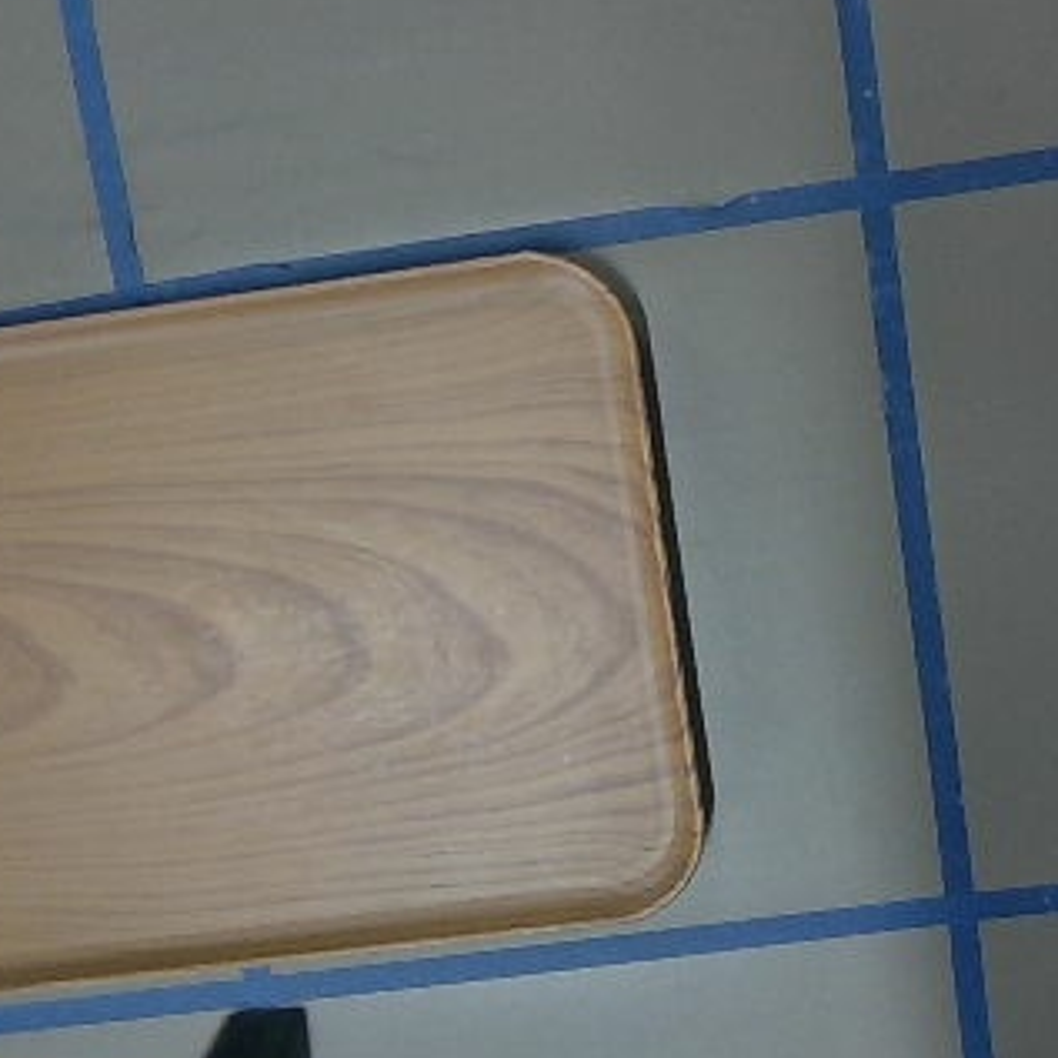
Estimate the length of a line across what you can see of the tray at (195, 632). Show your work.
Physical span ~ 22.3 cm
Edge pixels: (162, 309), (251, 957)
Span in the image = sqrt((251 - 162)**2 + (957 - 309)**2) = 654 px
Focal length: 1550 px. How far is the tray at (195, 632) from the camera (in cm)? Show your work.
Depth = focal length * physical span / span in the image = 1550 * 22.3 / 654 = 52.9 cm
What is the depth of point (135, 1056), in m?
0.543
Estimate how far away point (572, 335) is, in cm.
50.0
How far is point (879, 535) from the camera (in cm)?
50.7
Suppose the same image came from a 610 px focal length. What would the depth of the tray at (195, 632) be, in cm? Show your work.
Depth = focal length * physical span / span in the image = 610 * 22.3 / 654 = 20.8 cm
